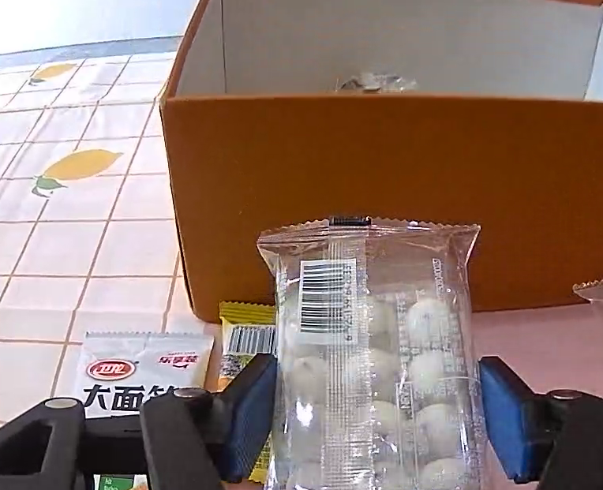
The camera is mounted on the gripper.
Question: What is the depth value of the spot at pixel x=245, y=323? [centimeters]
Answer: Approx. 25.3 cm.

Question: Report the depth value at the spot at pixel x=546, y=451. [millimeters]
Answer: Approx. 92 mm.

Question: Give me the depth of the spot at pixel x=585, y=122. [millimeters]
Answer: Approx. 207 mm.

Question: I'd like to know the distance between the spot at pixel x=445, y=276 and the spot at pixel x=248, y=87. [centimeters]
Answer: Approx. 29.7 cm.

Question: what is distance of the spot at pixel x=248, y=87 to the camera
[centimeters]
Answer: Approx. 41.2 cm.

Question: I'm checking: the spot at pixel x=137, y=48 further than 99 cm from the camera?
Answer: Yep.

